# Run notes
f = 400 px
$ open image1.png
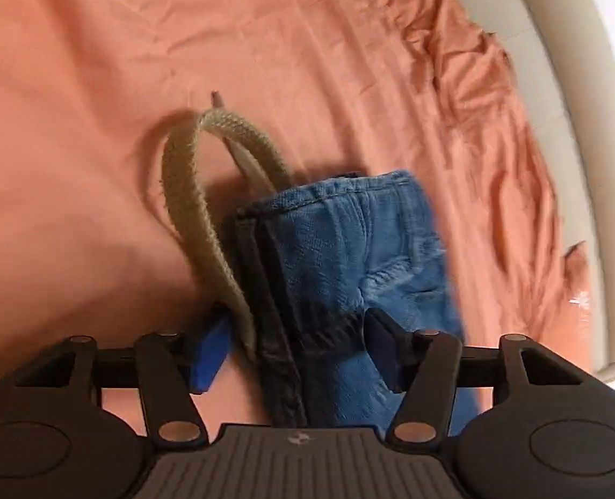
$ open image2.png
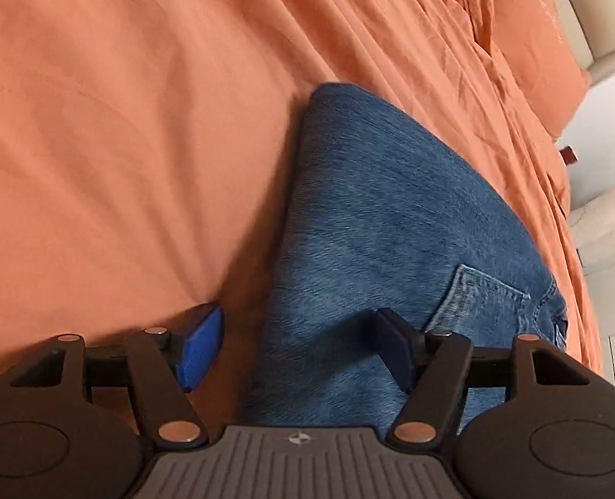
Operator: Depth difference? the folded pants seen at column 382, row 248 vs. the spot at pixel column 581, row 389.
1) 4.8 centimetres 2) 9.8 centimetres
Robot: 2
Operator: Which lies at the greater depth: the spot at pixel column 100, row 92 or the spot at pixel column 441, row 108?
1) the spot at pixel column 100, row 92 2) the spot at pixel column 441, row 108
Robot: 2
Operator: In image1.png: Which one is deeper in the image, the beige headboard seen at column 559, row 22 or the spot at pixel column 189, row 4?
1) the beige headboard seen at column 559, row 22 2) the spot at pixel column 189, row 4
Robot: 1
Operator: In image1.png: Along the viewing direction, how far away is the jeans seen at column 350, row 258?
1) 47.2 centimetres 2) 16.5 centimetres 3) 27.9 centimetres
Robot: 2
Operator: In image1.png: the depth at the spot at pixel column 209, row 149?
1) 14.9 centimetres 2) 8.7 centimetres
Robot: 1
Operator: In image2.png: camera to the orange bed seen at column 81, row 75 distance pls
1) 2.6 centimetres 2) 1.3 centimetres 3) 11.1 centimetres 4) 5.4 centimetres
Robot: 3
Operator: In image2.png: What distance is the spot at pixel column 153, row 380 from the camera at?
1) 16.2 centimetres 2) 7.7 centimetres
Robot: 2
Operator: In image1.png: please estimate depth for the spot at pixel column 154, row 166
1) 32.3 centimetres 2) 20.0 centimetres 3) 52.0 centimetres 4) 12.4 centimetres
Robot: 4
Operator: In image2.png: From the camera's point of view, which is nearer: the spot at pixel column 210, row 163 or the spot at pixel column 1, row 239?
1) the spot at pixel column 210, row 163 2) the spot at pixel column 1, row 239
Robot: 2
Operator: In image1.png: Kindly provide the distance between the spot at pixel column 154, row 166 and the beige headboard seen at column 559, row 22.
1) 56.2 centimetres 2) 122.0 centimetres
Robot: 2
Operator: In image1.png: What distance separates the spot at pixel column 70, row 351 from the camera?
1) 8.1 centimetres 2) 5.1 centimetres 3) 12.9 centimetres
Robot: 1
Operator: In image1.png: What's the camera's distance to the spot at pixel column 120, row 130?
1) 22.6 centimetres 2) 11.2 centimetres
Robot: 2
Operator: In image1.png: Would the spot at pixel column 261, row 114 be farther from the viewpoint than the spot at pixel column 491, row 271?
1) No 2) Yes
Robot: 1
